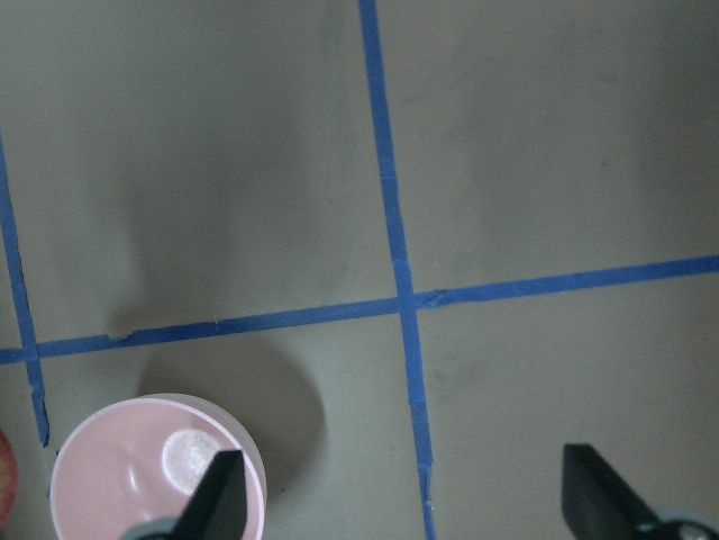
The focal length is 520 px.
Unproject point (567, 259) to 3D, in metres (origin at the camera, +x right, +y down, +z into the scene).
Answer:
(0.122, -0.007, 0.309)

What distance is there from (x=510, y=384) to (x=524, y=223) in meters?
0.097

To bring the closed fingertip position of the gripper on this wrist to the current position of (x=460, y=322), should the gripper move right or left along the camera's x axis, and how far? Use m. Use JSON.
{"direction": "right", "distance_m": 0.048}

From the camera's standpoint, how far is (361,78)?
1.009 feet

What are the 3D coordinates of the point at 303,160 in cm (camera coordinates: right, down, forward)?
(-3.4, -6.7, 31.4)

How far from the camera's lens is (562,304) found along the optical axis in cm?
31.1

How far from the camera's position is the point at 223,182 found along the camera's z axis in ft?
1.046

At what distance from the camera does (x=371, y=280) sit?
0.318 metres

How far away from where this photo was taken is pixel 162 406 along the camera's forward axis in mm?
335

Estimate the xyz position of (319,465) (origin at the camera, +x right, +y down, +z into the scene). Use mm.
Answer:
(-26, 122, 331)

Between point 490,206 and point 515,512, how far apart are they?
0.623 ft

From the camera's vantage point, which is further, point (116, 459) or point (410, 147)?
point (116, 459)

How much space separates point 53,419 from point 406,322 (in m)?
0.240

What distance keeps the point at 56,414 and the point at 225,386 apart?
0.381 ft

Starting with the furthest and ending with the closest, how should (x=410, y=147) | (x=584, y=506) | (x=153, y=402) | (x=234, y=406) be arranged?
(x=234, y=406)
(x=410, y=147)
(x=153, y=402)
(x=584, y=506)

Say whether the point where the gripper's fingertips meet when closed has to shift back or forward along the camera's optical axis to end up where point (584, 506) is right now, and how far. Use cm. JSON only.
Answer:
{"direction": "back", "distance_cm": 2.9}

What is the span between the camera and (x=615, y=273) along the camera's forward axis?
30.7 centimetres

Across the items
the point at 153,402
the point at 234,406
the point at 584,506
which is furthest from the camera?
the point at 234,406

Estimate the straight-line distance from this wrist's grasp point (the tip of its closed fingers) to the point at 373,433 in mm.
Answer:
172

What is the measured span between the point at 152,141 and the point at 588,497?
0.298m

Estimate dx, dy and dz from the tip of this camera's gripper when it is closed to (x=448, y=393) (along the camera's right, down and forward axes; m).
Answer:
(0.042, 0.017, 0.160)

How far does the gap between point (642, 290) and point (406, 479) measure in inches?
7.20

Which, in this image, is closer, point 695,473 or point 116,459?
point 695,473

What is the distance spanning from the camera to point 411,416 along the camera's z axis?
32.4cm

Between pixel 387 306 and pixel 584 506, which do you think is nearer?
pixel 584 506

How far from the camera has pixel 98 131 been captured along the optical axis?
0.321m

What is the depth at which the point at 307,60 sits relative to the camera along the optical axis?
0.309 metres
